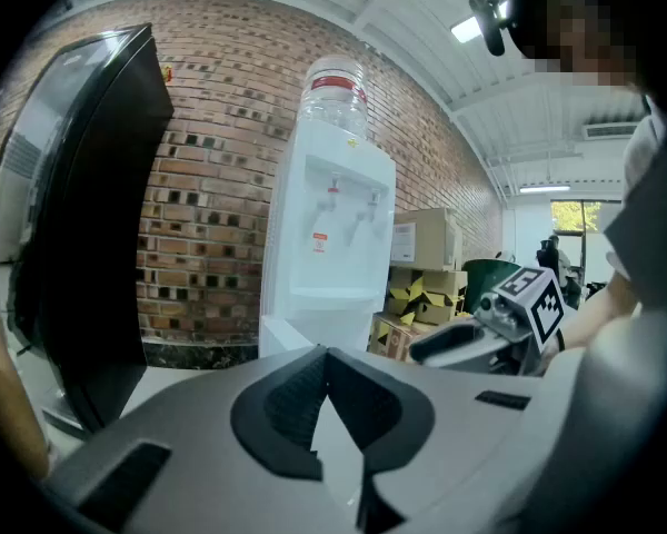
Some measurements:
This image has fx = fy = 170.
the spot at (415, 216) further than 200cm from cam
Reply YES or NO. NO
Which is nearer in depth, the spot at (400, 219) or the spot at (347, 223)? the spot at (347, 223)
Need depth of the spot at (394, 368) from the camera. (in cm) 7.6cm
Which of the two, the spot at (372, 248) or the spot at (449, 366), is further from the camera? the spot at (372, 248)
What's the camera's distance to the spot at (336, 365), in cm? 9.0cm
